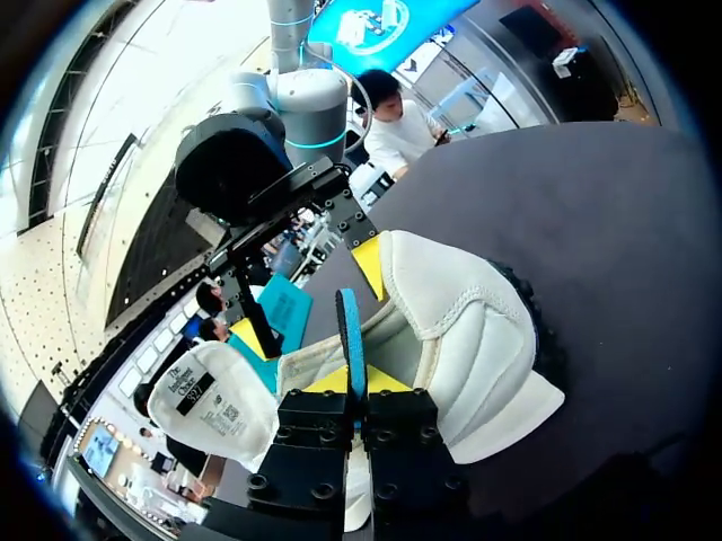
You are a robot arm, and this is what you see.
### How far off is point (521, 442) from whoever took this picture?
I'd estimate 8.4 cm.

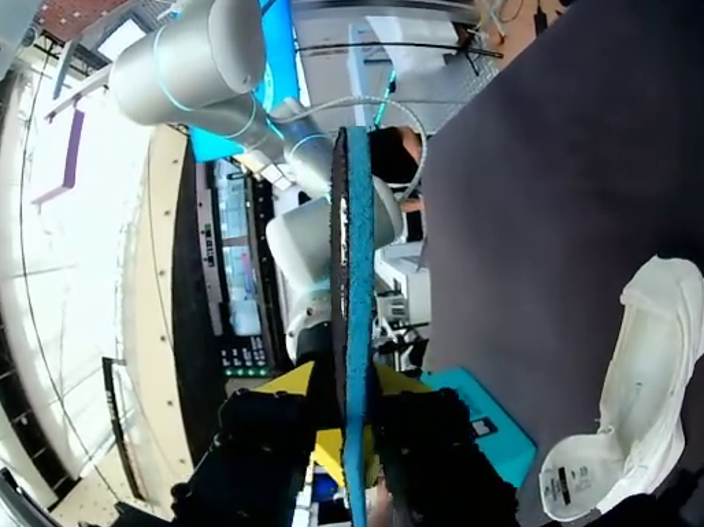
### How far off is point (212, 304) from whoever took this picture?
I'd estimate 620.3 cm.

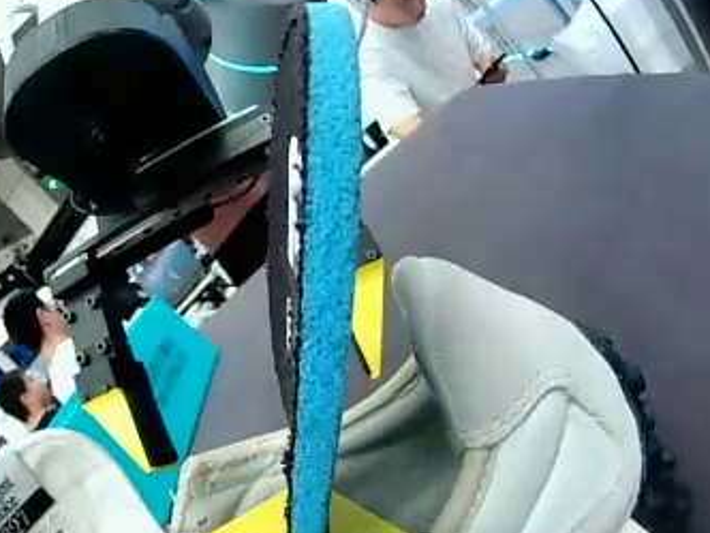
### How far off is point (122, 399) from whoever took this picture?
I'd estimate 14.5 cm.

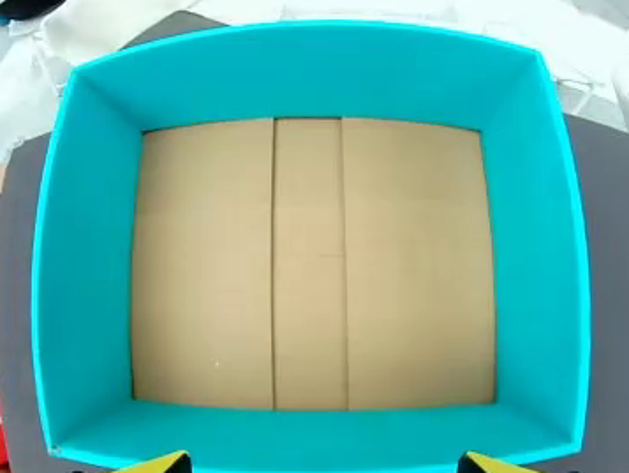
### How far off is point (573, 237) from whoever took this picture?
I'd estimate 20.4 cm.

